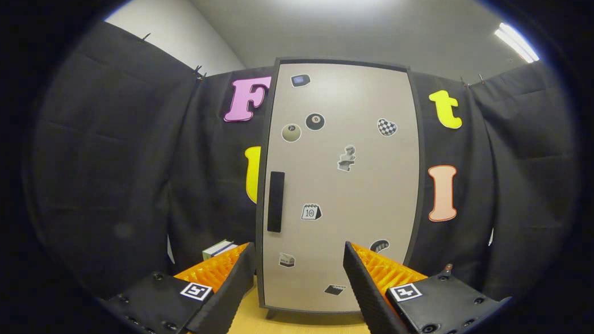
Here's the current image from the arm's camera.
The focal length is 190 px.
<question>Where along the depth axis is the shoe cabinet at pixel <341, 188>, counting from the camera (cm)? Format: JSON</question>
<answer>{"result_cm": 37.5}</answer>
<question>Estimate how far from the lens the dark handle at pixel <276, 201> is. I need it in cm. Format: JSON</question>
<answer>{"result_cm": 37.5}</answer>
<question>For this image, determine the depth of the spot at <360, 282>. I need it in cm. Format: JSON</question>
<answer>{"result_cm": 9.0}</answer>
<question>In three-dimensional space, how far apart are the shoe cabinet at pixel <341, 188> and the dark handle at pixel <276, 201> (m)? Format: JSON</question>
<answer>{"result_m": 0.139}</answer>
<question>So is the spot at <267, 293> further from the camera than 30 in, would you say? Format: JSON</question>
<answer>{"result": false}</answer>
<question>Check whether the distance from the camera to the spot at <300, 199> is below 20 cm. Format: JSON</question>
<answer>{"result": false}</answer>
